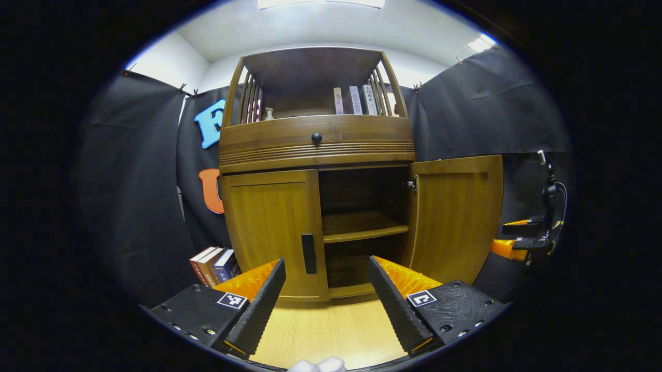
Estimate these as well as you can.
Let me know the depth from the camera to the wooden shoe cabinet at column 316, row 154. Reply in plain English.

The depth is 16.1 in.

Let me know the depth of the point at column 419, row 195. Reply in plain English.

The depth is 16.1 in.

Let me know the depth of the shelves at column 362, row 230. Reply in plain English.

The depth is 18.5 in.

